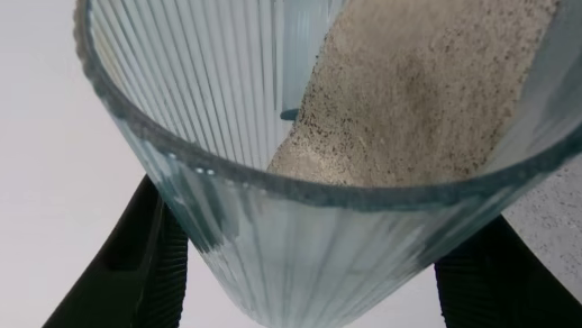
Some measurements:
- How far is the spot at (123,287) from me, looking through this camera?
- 2.8 in.
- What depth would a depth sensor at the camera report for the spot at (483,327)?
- 3.2 in.
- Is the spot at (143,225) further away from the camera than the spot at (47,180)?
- No.
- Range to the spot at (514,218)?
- 14.2 in.
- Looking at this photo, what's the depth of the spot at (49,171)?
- 14.4 in.
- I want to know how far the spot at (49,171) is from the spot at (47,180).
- 0.4 in.
